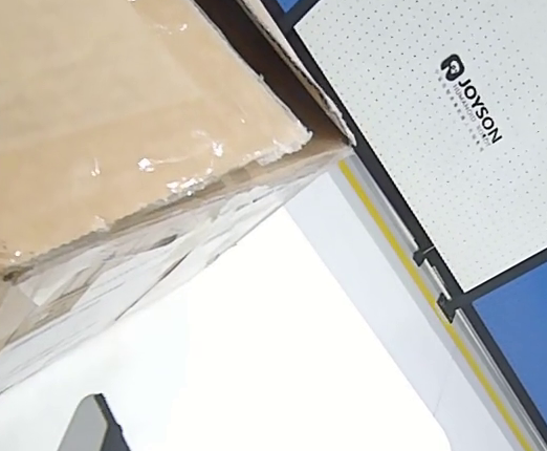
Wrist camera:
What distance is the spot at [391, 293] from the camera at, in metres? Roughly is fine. 2.03 m
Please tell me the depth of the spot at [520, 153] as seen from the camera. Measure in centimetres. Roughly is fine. 222 cm
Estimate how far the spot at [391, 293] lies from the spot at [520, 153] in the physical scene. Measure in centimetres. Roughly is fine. 90 cm
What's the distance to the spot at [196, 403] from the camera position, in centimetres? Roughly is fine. 33 cm
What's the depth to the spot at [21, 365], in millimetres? 239 mm
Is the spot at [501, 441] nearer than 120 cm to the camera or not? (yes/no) No
